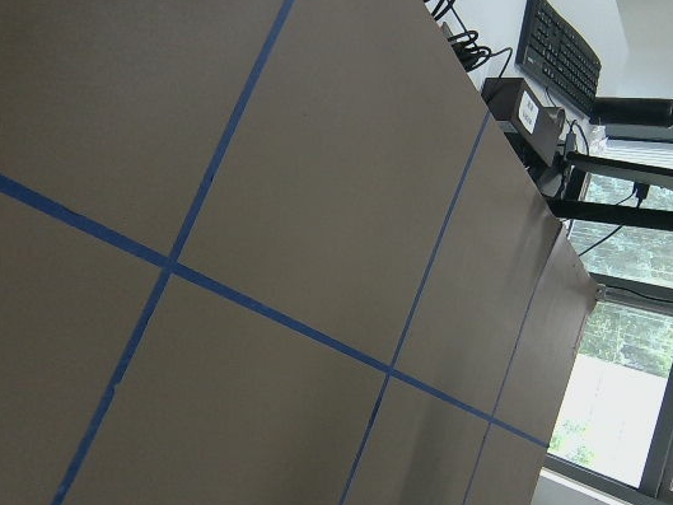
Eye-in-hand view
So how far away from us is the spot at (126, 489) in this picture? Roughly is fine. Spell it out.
four hundred eighty-eight millimetres
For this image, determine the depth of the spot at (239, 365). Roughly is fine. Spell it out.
five hundred sixty-three millimetres
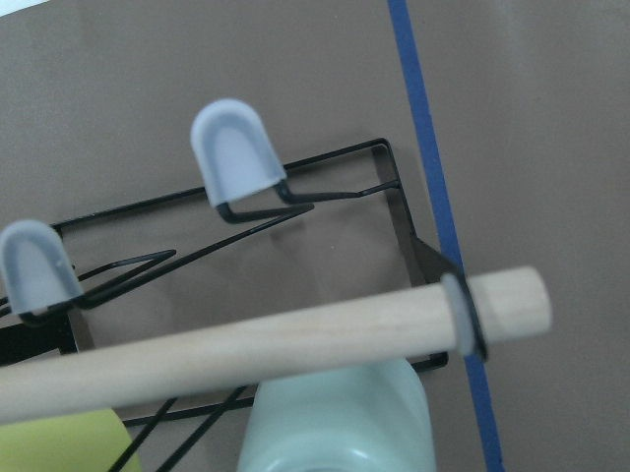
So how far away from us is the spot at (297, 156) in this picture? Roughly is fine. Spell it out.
two hundred seventy-four millimetres
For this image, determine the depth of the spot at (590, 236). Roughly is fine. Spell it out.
two hundred fifty-two millimetres
